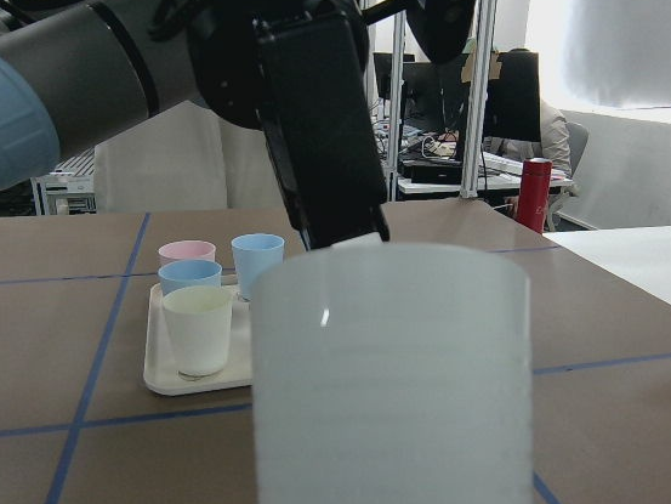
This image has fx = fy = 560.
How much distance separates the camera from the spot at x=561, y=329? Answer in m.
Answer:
That's 0.751 m.
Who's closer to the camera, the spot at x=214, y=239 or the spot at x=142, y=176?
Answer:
The nearer one is the spot at x=214, y=239.
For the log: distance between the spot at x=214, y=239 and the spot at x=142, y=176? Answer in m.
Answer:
Approximately 0.849 m.
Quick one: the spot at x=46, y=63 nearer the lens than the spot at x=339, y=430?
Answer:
No
